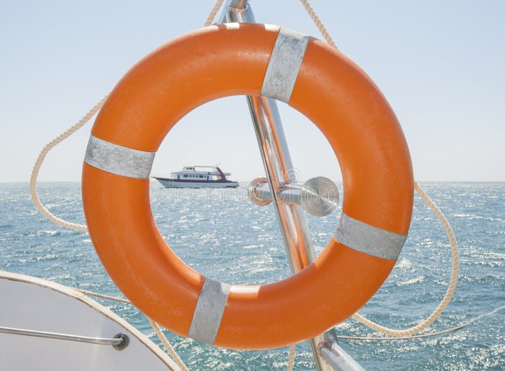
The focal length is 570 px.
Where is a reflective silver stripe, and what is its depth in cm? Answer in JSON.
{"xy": [284, 65], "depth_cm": 123.6}
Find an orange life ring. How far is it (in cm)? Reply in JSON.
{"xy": [307, 94], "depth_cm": 126.4}
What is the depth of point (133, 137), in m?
1.26
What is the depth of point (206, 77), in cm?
124.5
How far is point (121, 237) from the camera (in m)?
1.25
